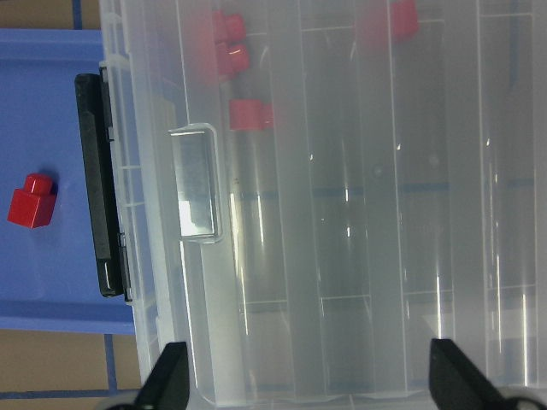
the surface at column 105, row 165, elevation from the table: 146 millimetres
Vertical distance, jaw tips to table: 298 millimetres
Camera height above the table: 451 millimetres
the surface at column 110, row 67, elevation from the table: 164 millimetres
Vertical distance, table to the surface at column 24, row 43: 18 millimetres
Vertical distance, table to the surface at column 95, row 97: 147 millimetres
